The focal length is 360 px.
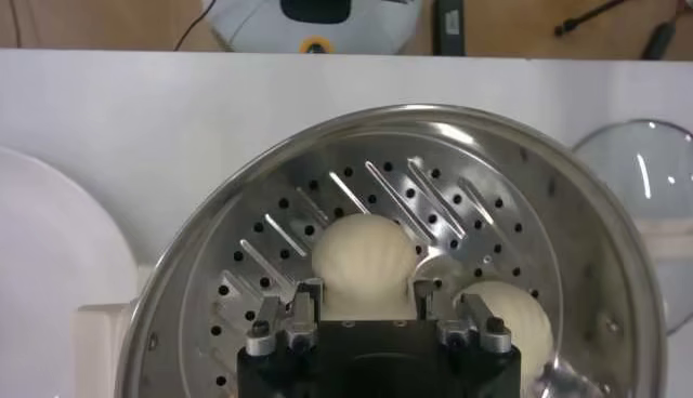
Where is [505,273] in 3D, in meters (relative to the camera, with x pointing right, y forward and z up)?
(0.115, 0.266, -0.052)

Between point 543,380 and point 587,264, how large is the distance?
0.327 feet

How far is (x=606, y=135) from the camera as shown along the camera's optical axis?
1.459 ft

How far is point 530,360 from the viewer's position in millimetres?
233

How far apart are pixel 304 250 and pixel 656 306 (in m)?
0.211

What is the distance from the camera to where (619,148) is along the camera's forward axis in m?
0.449

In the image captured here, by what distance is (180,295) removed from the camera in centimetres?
21.8

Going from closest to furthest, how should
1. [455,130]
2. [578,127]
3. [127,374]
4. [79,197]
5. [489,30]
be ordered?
[127,374] → [455,130] → [79,197] → [578,127] → [489,30]

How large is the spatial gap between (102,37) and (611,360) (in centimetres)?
130.4

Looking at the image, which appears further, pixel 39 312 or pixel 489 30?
pixel 489 30

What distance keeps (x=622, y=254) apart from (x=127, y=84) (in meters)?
0.428

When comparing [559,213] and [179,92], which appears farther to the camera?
[179,92]

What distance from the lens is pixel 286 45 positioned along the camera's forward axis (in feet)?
2.800

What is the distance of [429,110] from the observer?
0.579ft

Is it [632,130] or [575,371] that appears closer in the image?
[575,371]

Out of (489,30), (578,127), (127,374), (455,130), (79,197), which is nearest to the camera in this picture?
(127,374)

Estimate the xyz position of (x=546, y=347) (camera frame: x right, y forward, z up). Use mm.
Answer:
(126, 229, -93)

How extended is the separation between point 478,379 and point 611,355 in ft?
0.533

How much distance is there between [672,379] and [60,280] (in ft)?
2.364

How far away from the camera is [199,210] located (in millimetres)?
153

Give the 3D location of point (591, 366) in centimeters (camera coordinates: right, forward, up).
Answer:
(16.7, 24.6, -11.3)

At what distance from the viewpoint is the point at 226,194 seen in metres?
0.159

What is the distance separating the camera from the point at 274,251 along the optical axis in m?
0.237
